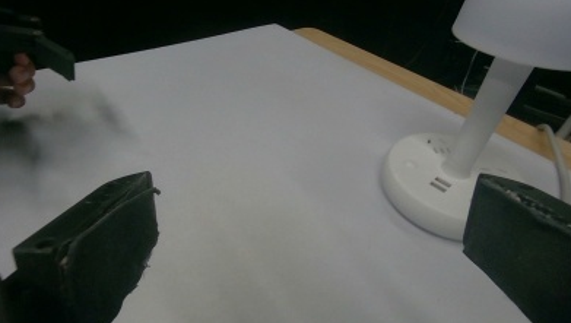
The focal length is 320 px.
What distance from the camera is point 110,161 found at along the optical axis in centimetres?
31.0

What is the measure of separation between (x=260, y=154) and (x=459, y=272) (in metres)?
0.202

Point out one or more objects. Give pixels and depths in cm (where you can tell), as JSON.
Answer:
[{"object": "white cord", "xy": [560, 157]}, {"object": "dome shade", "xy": [526, 25], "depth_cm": 17.5}]

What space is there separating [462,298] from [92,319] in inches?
9.36

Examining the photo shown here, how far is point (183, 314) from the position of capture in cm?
20.3

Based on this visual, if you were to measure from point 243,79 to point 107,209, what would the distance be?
407 millimetres

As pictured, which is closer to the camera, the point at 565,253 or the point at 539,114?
the point at 565,253

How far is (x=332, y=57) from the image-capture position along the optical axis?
529 mm

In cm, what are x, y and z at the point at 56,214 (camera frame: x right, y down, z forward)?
(-19.1, 4.4, 25.7)

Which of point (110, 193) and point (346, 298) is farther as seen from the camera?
point (346, 298)

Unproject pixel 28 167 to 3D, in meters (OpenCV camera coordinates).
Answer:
(-0.248, 0.006, 0.297)

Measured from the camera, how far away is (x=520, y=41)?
0.178 metres

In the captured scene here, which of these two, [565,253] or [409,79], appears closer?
[565,253]

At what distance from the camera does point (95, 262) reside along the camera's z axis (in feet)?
0.200

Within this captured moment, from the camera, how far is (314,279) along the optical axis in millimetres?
227

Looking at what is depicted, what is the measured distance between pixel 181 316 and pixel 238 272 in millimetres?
47

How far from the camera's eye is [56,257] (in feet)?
0.173

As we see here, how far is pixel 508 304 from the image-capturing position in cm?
22.1
